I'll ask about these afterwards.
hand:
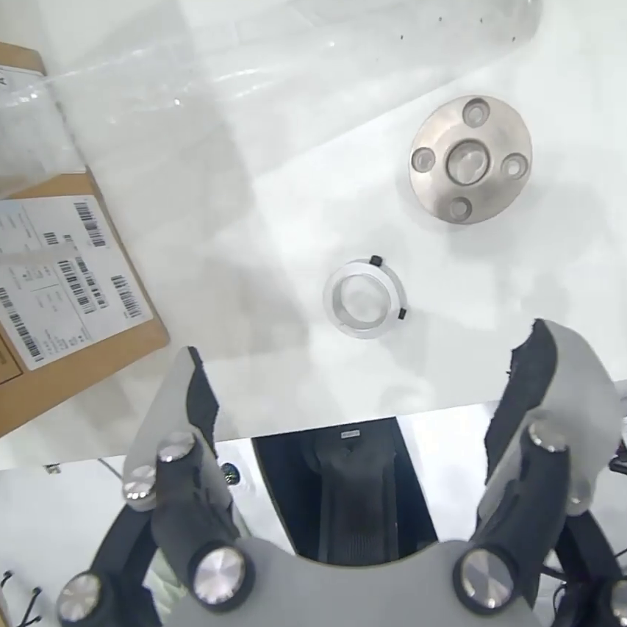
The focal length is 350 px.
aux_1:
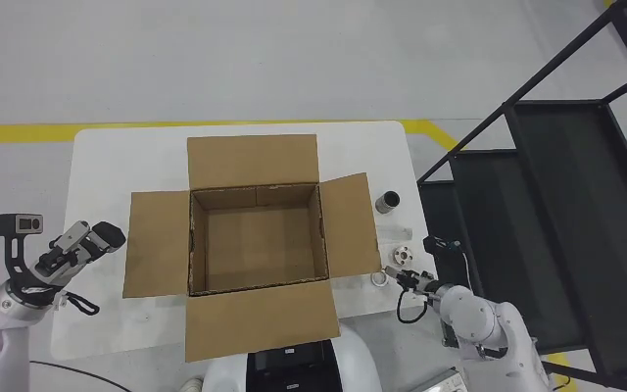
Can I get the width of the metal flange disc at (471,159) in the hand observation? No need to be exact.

0.06 meters.

